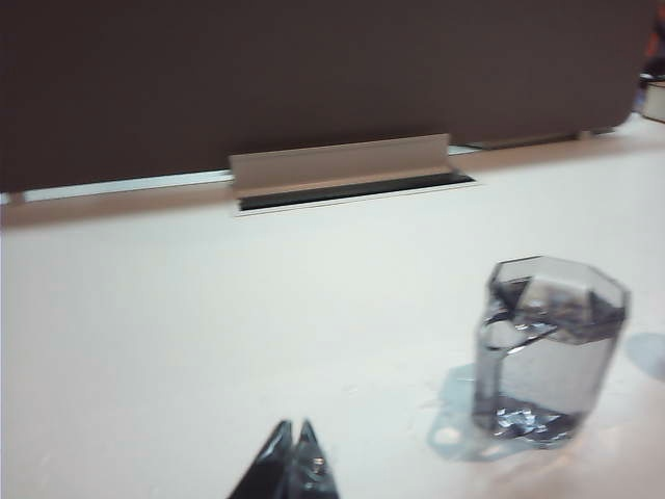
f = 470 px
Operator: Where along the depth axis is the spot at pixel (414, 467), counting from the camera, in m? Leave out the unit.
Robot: 0.298
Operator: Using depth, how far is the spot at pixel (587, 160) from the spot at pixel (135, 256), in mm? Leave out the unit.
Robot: 753
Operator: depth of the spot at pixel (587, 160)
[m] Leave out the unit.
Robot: 0.840
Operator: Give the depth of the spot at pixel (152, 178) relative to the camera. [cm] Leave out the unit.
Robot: 75.2
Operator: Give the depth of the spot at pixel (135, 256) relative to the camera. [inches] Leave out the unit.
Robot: 22.1
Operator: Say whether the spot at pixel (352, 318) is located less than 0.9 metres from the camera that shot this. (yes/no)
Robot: Yes
